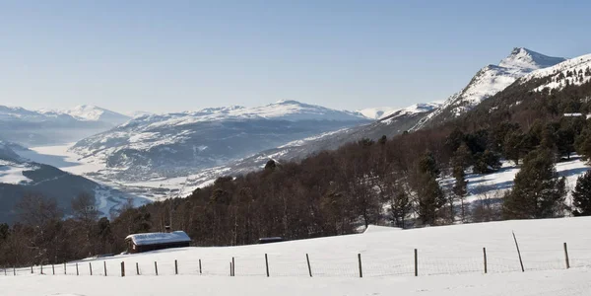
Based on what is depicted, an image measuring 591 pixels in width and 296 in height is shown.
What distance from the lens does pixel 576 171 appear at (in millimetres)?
78688

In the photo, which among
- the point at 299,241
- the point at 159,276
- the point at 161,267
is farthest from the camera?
the point at 299,241

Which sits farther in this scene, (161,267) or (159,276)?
(161,267)

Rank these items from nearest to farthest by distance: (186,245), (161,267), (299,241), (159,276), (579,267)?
(579,267), (159,276), (161,267), (299,241), (186,245)

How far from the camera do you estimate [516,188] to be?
65.0 metres

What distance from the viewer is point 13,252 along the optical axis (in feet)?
259

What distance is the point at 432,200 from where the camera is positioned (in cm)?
7300

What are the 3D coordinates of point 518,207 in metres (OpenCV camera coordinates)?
(28.66, 7.65, 64.81)

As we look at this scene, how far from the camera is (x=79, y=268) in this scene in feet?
166

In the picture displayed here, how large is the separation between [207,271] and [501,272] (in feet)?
65.0

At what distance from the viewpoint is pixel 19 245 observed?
261 ft

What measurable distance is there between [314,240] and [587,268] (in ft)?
111

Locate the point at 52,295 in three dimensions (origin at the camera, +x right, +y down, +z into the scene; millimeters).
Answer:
(-13797, 8368, 28672)

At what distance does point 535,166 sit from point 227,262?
4410 cm

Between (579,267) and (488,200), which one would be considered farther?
(488,200)

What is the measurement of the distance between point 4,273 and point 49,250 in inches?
683

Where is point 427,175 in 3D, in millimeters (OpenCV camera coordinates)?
(20972, 4288, 79875)

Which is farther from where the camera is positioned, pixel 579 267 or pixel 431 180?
pixel 431 180

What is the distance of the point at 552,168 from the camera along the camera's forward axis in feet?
222

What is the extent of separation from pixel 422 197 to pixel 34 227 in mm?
57973

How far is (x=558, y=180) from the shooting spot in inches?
2758

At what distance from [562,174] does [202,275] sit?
66.0m

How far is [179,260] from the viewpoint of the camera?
4512cm
